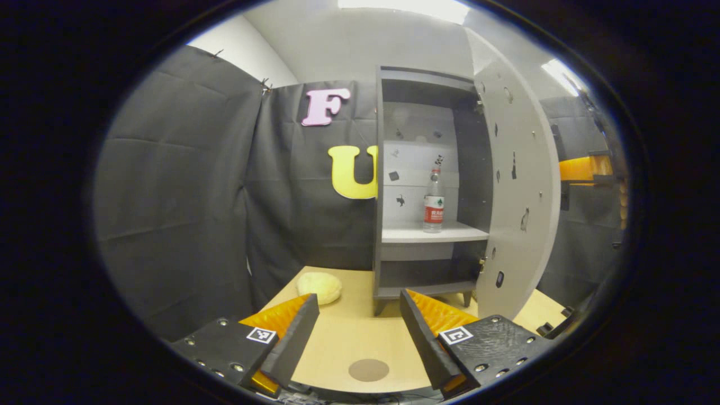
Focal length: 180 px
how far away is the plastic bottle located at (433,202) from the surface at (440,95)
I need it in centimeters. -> 16.5cm
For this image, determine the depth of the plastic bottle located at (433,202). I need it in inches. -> 6.6in
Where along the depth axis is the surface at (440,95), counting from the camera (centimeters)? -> 17.6cm
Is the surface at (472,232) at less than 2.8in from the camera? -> Nope
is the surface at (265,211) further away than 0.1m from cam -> Yep
